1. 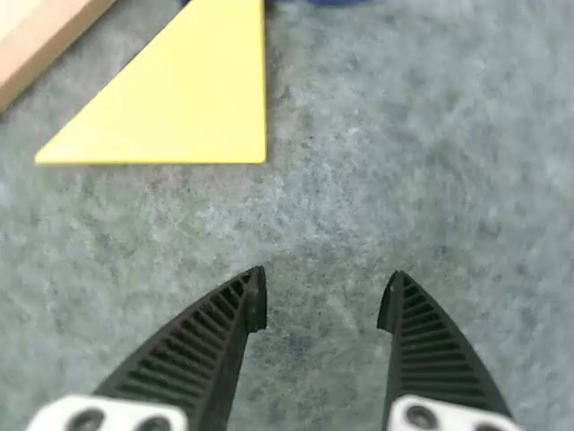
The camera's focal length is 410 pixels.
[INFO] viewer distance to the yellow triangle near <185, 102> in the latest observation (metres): 0.131
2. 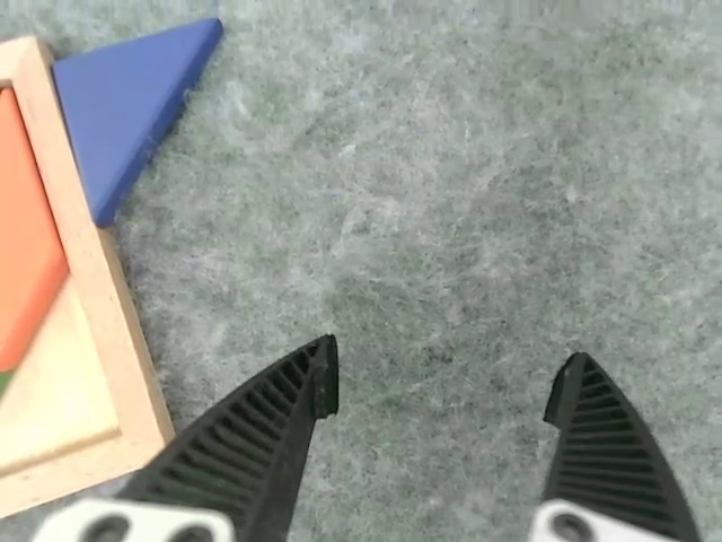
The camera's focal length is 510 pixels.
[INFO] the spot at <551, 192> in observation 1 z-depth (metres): 0.159
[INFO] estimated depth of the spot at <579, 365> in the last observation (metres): 0.120
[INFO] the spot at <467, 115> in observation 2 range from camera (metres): 0.161
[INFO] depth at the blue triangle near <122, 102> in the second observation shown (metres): 0.147
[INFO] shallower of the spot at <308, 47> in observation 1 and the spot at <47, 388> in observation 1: spot at <47, 388> in observation 1
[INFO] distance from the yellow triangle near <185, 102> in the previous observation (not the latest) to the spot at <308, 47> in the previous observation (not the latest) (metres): 0.050
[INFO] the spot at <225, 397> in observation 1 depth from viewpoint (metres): 0.093
